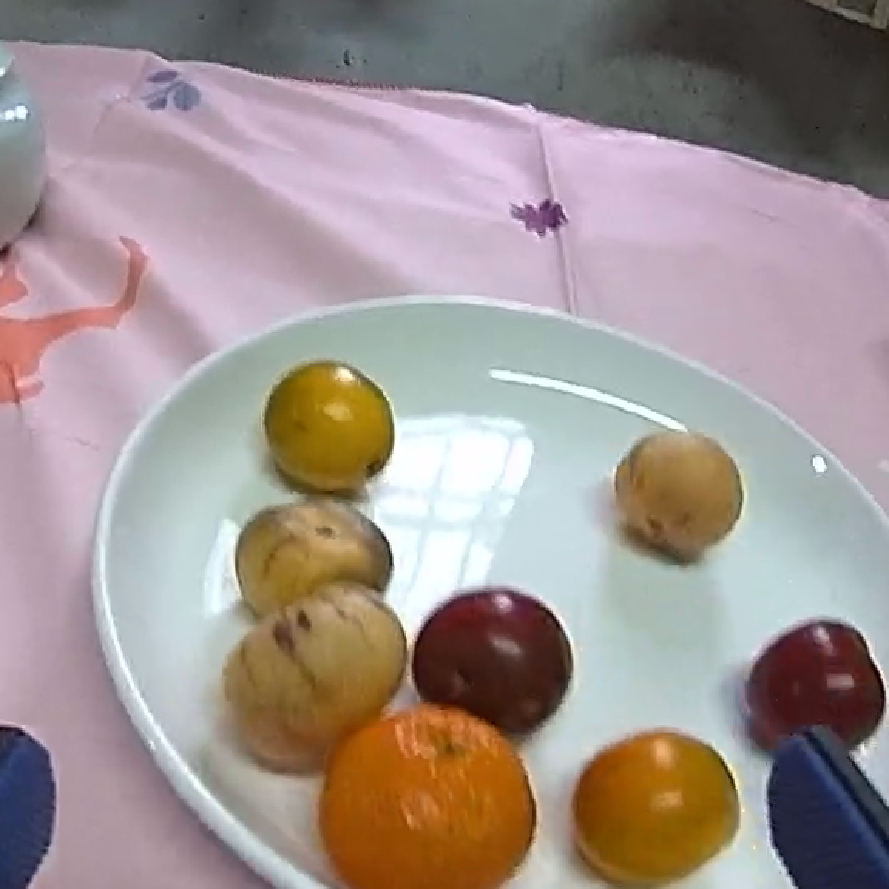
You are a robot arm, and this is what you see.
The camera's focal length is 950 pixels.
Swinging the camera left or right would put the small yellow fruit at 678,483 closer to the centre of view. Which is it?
right
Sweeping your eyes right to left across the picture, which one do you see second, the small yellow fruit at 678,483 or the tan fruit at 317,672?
the tan fruit
